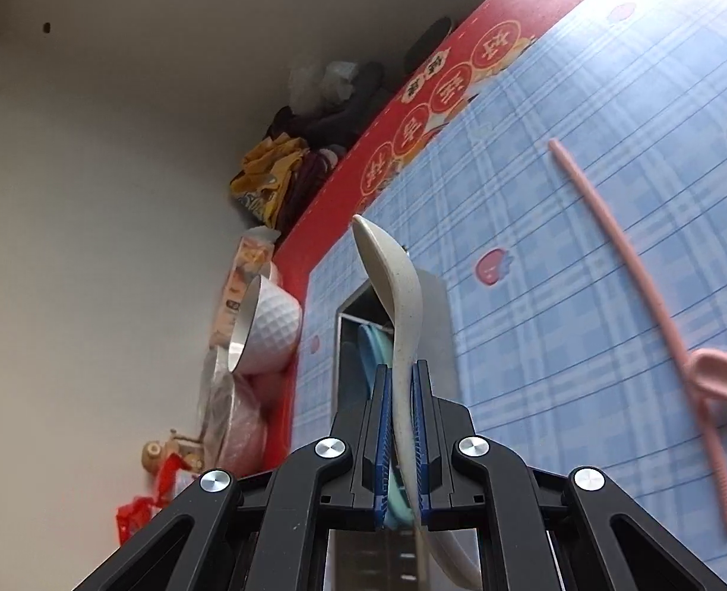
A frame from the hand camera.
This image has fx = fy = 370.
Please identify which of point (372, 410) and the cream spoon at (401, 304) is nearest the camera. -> point (372, 410)
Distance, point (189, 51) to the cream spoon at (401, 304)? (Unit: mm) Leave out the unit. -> 1420
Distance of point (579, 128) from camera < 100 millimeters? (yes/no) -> No.
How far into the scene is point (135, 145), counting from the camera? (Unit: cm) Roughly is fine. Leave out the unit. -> 93
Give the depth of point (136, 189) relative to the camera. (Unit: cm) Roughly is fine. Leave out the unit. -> 88
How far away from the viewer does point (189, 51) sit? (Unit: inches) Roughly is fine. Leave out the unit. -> 40
